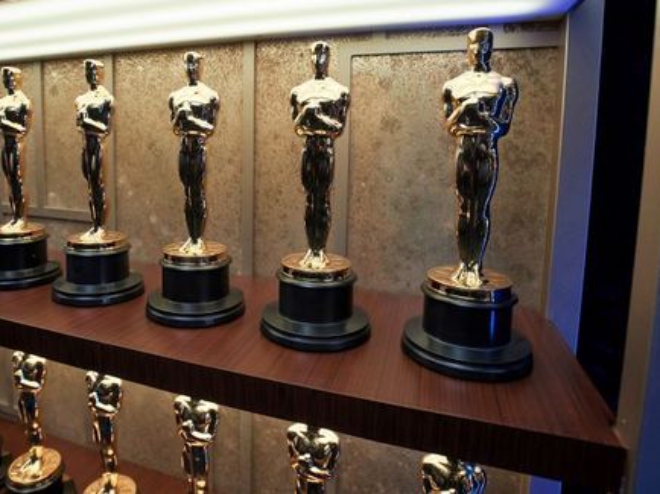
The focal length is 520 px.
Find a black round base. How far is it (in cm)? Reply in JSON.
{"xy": [467, 356], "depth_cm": 50.4}
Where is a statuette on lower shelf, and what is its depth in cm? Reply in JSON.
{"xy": [466, 286], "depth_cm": 51.7}
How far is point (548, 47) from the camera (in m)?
0.66
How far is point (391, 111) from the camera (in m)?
0.74
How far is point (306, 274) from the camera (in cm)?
57.7
